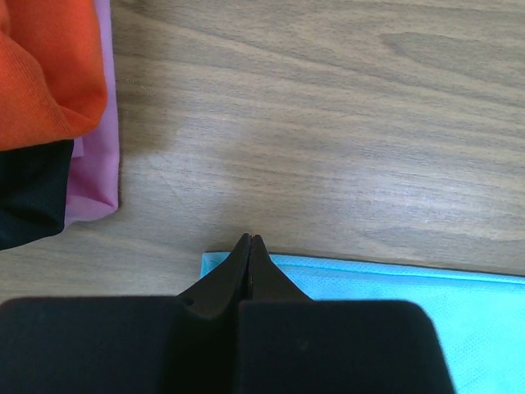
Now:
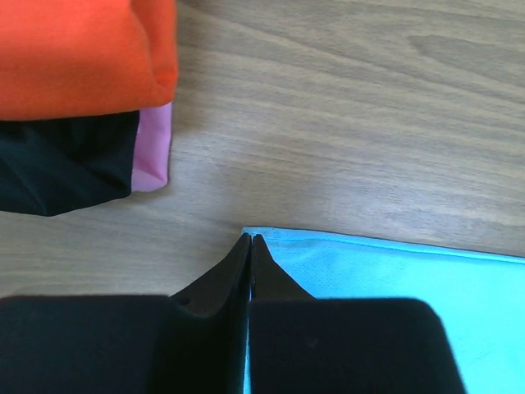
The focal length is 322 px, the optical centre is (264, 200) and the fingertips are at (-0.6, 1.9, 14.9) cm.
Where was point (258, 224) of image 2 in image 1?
[219, 249]
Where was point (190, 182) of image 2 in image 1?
[145, 205]
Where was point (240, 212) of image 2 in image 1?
[200, 236]
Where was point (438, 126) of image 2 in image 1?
[416, 134]
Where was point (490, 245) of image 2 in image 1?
[477, 262]
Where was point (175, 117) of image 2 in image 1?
[125, 136]
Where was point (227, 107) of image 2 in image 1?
[181, 123]
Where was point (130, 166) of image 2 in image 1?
[63, 199]
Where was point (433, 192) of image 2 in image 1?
[412, 207]
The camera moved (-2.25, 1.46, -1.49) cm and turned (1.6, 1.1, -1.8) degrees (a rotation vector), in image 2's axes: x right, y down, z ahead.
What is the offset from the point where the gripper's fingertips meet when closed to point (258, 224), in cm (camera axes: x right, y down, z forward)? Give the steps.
Same point in image 1: (219, 249)
Lens distortion: small
Corrected for the turn = (219, 249) rotated by (-1.6, -1.1, 1.8) degrees = (211, 257)
Disparity in x = 211 − 258 = -47 px
Pixels from centre = 211 − 264 = -53 px
Depth = (focal length × move right − pixels from centre × move ahead) ÷ disparity = (322 × (-2.25) − (-53) × (-1.49)) ÷ (-47) = (-724.5 − 78.97) ÷ (-47) = -803.47 ÷ (-47) = 17.1 cm
Right of the camera = (x − centre x) × depth ÷ focal length = (258 − 264) × 17.1 ÷ 322 = -0.3 cm
Down from the camera = (y − centre y) × depth ÷ focal length = (224 − 200) × 17.1 ÷ 322 = 1.3 cm
From the fingertips = (right, down, depth) − fingertips = (-0.3, 1.3, 17.1) − (-0.6, 1.9, 14.9) = (0.3, -0.6, 2.2) cm
Would the fingertips close on that exact spot? no
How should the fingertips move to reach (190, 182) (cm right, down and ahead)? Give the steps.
Same point in image 1: (145, 205)
Lens distortion: small
Corrected for the turn = (145, 205) rotated by (-1.6, -1.1, 1.8) degrees = (138, 210)
Disparity in x = 138 − 190 = -52 px
Pixels from centre = 138 − 264 = -126 px
Depth = (focal length × move right − pixels from centre × move ahead) ÷ disparity = (322 × (-2.25) − (-126) × (-1.49)) ÷ (-52) = (-724.5 − 187.74) ÷ (-52) = -912.24 ÷ (-52) = 17.5 cm
Right of the camera = (x − centre x) × depth ÷ focal length = (190 − 264) × 17.5 ÷ 322 = -4.0 cm
Down from the camera = (y − centre y) × depth ÷ focal length = (182 − 200) × 17.5 ÷ 322 = -1.0 cm
From the fingertips = (right, down, depth) − fingertips = (-4.0, -1.0, 17.5) − (-0.6, 1.9, 14.9) = (-3.4, -2.9, 2.6) cm
Would the fingertips close on that exact spot? no
